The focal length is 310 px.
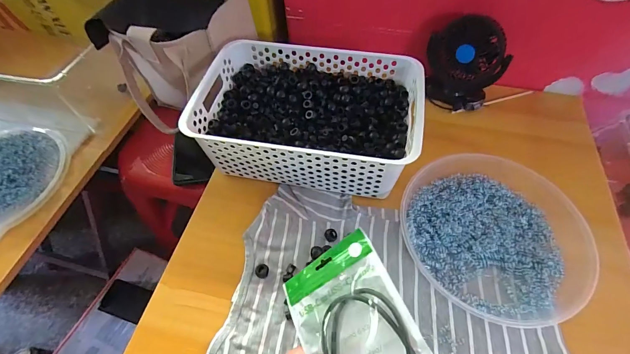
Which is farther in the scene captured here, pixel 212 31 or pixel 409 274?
pixel 212 31

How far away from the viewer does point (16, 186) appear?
526 mm

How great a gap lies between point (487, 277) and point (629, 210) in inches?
13.77

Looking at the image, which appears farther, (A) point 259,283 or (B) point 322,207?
(B) point 322,207

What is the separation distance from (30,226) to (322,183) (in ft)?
1.55

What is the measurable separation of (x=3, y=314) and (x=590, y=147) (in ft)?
4.85

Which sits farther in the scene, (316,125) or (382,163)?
(316,125)

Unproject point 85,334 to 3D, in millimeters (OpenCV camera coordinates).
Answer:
(-518, 355, 705)

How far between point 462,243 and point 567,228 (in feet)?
0.43

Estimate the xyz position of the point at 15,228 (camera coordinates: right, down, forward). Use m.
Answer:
(-0.473, 0.081, 0.493)

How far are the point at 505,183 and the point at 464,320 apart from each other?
0.21 m

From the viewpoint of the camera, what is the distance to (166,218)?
779 mm

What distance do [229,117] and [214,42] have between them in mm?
133

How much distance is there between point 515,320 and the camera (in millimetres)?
367

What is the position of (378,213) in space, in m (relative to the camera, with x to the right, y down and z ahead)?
(0.091, 0.052, 0.449)

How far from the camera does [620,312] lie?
38.0 cm

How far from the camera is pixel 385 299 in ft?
0.96

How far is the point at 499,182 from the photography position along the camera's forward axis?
46.1 centimetres

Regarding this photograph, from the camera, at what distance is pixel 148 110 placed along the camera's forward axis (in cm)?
57.7

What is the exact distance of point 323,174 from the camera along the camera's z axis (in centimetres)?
42.6

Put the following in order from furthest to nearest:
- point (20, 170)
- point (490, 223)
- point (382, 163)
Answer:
point (20, 170), point (490, 223), point (382, 163)

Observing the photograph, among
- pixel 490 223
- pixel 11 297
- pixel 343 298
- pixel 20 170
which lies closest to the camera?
pixel 343 298

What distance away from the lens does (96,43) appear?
517mm
